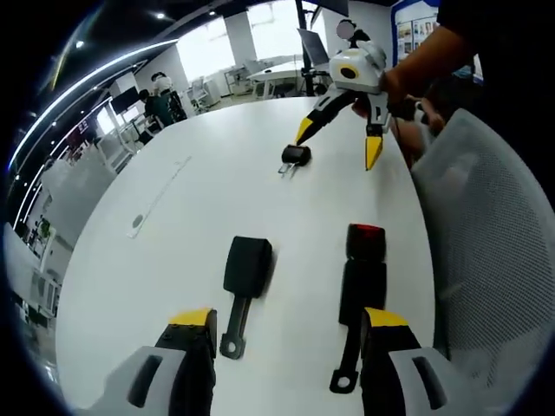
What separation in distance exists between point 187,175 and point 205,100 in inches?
184.34

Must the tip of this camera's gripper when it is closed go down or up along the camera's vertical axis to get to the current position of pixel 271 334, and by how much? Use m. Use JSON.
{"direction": "down", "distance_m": 0.076}

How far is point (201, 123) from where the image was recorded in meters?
0.644

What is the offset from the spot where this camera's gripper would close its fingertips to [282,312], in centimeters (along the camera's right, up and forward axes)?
(-0.7, -5.2, 8.4)

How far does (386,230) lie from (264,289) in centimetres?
19.1

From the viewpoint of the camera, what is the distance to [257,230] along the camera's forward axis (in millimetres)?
271

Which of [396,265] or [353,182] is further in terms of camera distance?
[353,182]

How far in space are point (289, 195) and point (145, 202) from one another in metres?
0.365

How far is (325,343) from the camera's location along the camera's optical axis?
0.559 ft

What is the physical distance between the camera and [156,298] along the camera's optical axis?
0.222 m

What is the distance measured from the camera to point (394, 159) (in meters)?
0.329

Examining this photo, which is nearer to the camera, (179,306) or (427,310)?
(427,310)

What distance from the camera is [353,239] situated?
214 millimetres

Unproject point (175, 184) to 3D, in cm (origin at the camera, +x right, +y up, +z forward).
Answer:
(-26.2, 8.6, 37.9)

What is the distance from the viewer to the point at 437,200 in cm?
23.4

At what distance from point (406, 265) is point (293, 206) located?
0.630ft

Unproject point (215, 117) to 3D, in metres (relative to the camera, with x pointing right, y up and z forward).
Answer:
(-0.299, 0.443, 0.663)

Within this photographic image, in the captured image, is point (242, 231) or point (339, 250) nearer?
point (339, 250)

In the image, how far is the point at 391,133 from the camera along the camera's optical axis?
394 mm

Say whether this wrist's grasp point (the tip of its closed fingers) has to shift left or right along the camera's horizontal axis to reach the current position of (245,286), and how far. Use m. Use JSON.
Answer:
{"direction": "left", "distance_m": 0.049}

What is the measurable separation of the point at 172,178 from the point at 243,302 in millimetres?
368

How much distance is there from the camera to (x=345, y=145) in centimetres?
37.2

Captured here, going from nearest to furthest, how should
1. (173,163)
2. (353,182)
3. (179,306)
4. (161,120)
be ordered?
(179,306) < (353,182) < (173,163) < (161,120)

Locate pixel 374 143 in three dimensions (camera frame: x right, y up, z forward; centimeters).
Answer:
(12.4, 10.7, 21.8)

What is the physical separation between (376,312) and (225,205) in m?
0.283

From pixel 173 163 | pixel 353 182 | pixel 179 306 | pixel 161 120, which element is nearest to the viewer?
pixel 179 306

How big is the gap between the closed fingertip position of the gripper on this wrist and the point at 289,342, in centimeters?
10.3
